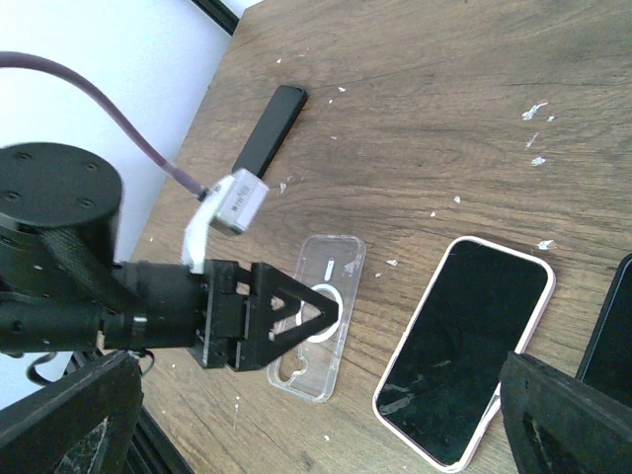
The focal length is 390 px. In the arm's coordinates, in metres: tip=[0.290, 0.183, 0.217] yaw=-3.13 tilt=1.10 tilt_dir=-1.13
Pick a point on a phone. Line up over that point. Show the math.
Phone: at (486, 296)
Spot straight below the gripper: (529, 421)
Error right in the picture ~ -0.005 m
Error up in the picture ~ 0.078 m
Picture right, in the arm's axes = (cos(yaw), sin(yaw)) = (cos(-3.13), sin(-3.13)) = (-1.000, -0.012)
Picture up, in the arm's axes = (-sin(yaw), cos(yaw)) = (0.012, -1.000)
Move = error right * picture right + error up * picture up = -0.005 * (-1.000, -0.012) + 0.078 * (0.012, -1.000) = (0.006, -0.078) m
Goal = tip + move = (0.290, 0.183) + (0.006, -0.078) = (0.296, 0.105) m
Distance to move = sqrt(0.006**2 + (-0.078)**2) = 0.078 m
Already lined up (within 0.02 m)? 0.078 >= 0.02, so no
